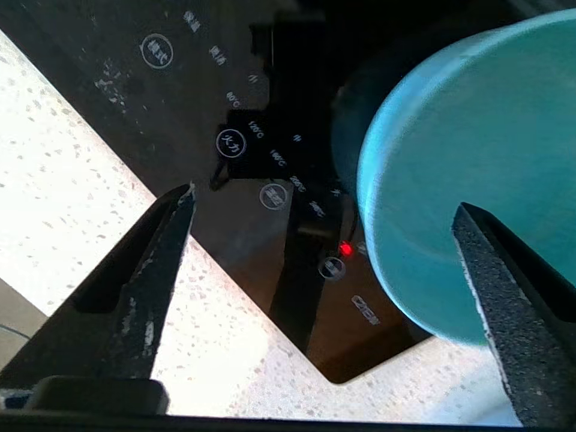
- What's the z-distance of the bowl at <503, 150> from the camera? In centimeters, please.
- Around 16 cm.
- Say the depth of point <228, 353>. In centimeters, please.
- Somewhere near 22 cm.
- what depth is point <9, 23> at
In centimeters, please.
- About 15 cm.
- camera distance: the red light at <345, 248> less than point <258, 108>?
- no
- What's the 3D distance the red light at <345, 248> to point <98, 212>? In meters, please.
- About 0.12 m, straight-line.
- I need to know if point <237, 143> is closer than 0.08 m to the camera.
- no
